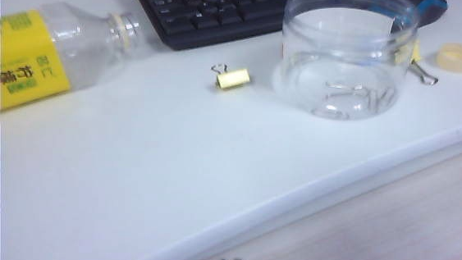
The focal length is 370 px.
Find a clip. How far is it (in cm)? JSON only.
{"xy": [231, 79], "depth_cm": 30.1}
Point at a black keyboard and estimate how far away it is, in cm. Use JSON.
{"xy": [198, 4], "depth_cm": 37.9}
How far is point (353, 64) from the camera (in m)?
0.253
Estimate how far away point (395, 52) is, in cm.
25.7
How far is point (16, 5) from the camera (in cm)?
43.3
